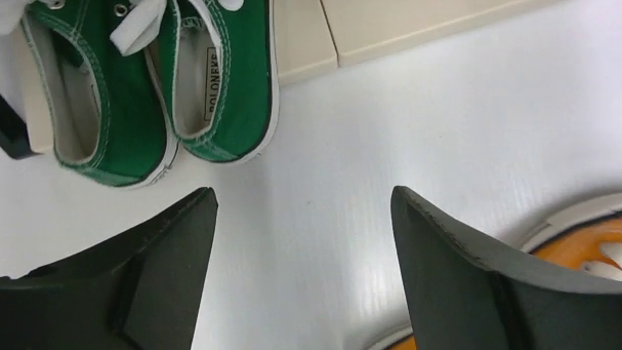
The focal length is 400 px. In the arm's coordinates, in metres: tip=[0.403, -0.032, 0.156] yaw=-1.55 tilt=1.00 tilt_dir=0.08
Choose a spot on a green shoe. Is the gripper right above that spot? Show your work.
Green shoe: at (206, 4)
Going straight down, the gripper lands at: (322, 198)
Gap right in the image ≈ -0.054 m
Gap up in the image ≈ 0.098 m
Image right, in the arm's axes = (cos(yaw), sin(yaw)) = (cos(-1.55), sin(-1.55)) = (0.021, -1.000)
Image up, in the arm's axes = (-sin(yaw), cos(yaw)) = (1.000, 0.021)
Move = gap right × image right + gap up × image up = -0.054 × (0.021, -1.000) + 0.098 × (1.000, 0.021) = (0.097, 0.056) m
Target = tip + move = (0.403, -0.032) + (0.097, 0.056) = (0.500, 0.024) m
Length of the move = √(0.097² + 0.056²) = 0.112 m
Lined up (within 0.02 m)? 0.112 ≥ 0.02, so no
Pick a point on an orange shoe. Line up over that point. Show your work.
Orange shoe: at (579, 238)
Going straight down, the gripper lands at: (322, 198)
Gap right in the image ≈ 0.156 m
Gap up in the image ≈ -0.024 m
Image right, in the arm's axes = (cos(yaw), sin(yaw)) = (cos(-1.55), sin(-1.55)) = (0.021, -1.000)
Image up, in the arm's axes = (-sin(yaw), cos(yaw)) = (1.000, 0.021)
Move = gap right × image right + gap up × image up = 0.156 × (0.021, -1.000) + (-0.024) × (1.000, 0.021) = (-0.021, -0.157) m
Target = tip + move = (0.403, -0.032) + (-0.021, -0.157) = (0.382, -0.189) m
Length of the move = √((-0.021)² + (-0.157)²) = 0.158 m
Lined up before the move (within 0.02 m)? 0.158 ≥ 0.02, so no
